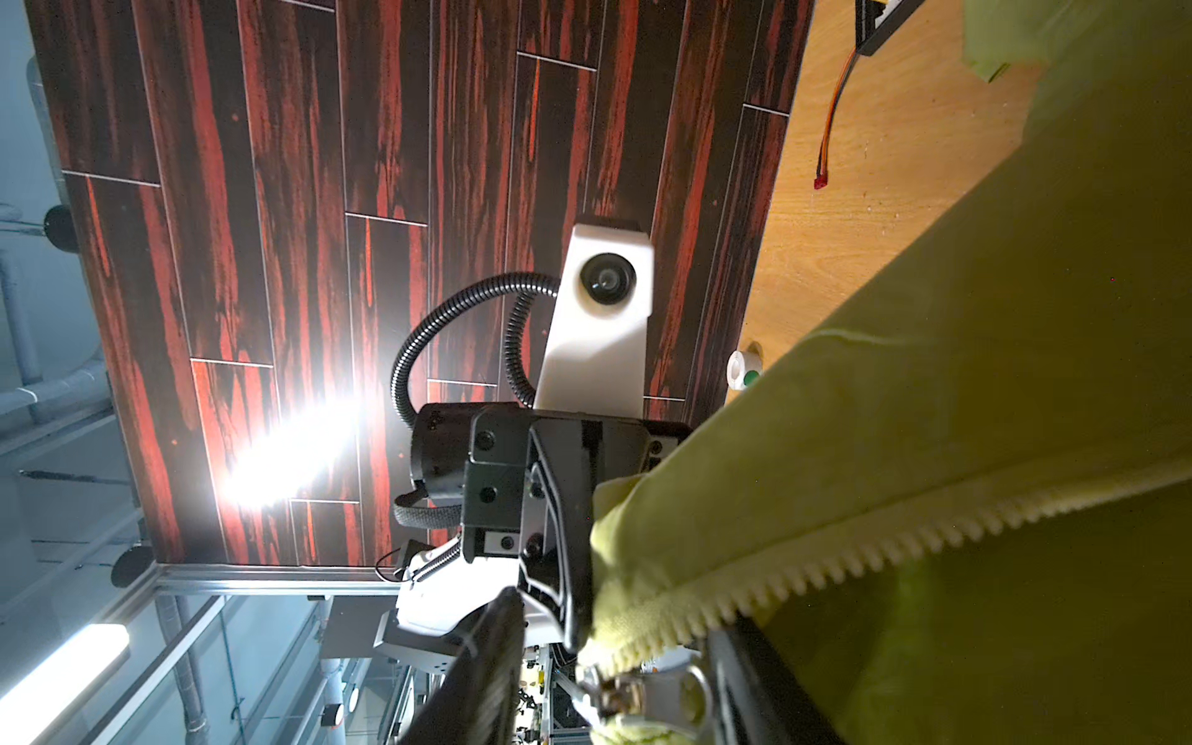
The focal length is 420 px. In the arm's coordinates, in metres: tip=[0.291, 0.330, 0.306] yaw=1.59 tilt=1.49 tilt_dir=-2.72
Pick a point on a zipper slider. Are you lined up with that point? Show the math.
Zipper slider: pixel (644, 697)
Going straight down, the gripper lands at: (602, 606)
Error right in the image ≈ -0.007 m (as if seen from straight overhead; perspective puts the point's pixel right of the landing spot)
Error up in the image ≈ -0.016 m
Image right, in the arm's axes = (cos(yaw), sin(yaw)) = (cos(1.59), sin(1.59)) = (-0.019, 1.000)
Image up, in the arm's axes = (-sin(yaw), cos(yaw)) = (-1.000, -0.019)
Move = error right * image right + error up * image up = -0.007 * (-0.019, 1.000) + (-0.016) * (-1.000, -0.019) = (0.016, -0.007) m
Target = tip + move = (0.291, 0.330) + (0.016, -0.007) = (0.307, 0.323) m
Length of the move = sqrt(0.016^2 + (-0.007)^2) = 0.017 m
Lined up (within 0.02 m)? 0.017 < 0.02, so yes
